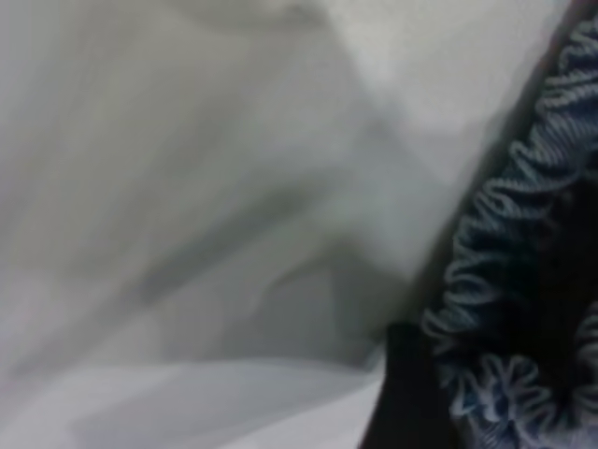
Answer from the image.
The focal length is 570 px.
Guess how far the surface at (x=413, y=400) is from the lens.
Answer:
The surface at (x=413, y=400) sits about 92 millimetres away.
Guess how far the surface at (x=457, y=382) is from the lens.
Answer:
The surface at (x=457, y=382) sits about 122 millimetres away.
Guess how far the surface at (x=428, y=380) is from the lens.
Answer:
The surface at (x=428, y=380) sits about 99 millimetres away.
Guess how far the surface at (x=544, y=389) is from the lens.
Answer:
The surface at (x=544, y=389) sits about 121 millimetres away.
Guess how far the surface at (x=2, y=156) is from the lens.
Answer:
The surface at (x=2, y=156) sits about 87 millimetres away.
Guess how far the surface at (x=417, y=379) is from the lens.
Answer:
The surface at (x=417, y=379) sits about 99 millimetres away.
